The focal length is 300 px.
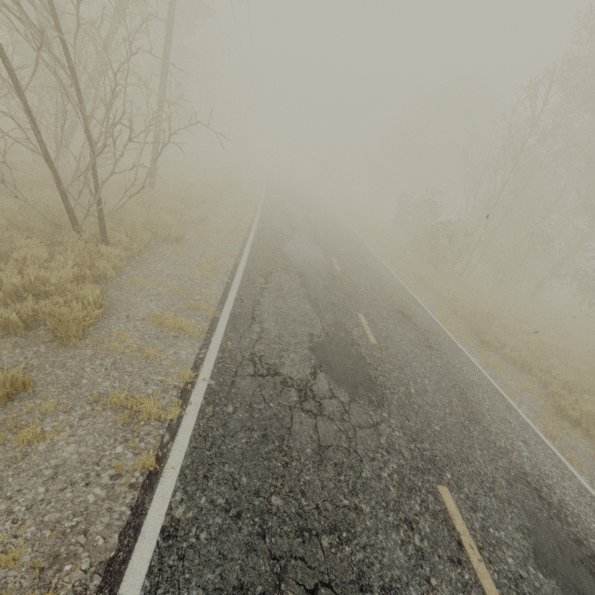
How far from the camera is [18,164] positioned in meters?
9.76

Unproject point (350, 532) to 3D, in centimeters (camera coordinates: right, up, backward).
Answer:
(59, -260, -329)

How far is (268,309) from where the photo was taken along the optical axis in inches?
284

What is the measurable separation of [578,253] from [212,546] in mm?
26812

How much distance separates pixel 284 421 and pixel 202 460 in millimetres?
1262

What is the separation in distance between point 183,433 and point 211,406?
55 centimetres

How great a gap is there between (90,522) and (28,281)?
4.26 meters

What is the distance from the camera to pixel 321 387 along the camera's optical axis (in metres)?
5.28

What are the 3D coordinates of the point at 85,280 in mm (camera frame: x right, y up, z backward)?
(-4343, 352, -6082)

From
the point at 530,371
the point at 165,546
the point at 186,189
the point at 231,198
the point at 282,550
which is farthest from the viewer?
the point at 231,198

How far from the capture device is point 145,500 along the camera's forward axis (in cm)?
304

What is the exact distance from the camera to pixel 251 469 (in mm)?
3586

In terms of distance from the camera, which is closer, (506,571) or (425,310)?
(506,571)

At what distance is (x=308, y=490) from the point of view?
3568mm

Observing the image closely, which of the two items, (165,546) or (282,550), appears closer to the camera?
(165,546)

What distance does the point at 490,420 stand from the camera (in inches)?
244

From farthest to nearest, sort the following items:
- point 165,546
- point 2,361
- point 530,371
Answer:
point 530,371
point 2,361
point 165,546

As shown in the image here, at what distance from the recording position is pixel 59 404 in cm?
372

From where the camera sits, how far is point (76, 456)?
3277 mm

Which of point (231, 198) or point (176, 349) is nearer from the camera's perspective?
point (176, 349)
